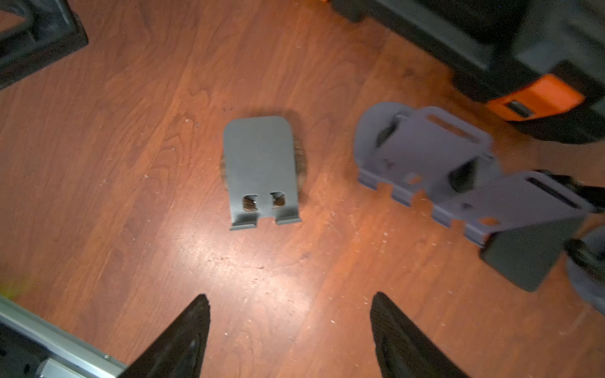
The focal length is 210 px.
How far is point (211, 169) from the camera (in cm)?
23.5
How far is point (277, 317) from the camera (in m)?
0.243
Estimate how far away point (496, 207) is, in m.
0.182
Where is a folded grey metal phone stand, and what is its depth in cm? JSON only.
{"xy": [260, 164], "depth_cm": 20.9}
